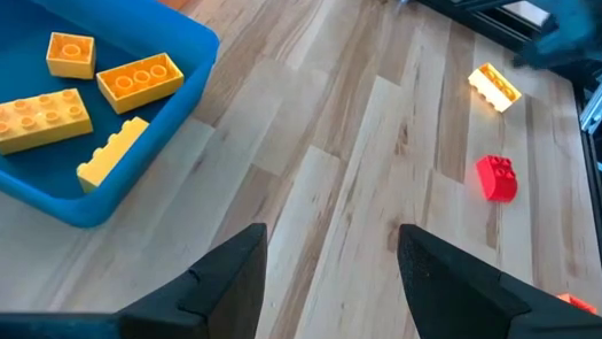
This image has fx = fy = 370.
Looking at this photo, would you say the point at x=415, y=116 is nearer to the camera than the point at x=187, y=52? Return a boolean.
False
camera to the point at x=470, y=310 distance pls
It's about 6.8 centimetres away.
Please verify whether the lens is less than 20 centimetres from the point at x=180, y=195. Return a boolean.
False
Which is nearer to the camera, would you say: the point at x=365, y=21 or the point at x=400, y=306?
Closer: the point at x=400, y=306
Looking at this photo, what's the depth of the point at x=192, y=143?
Somewhere near 33.4 centimetres.
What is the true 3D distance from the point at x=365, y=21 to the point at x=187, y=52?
That's roughly 26.7 centimetres.
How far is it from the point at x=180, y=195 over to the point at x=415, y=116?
Around 28.3 centimetres.
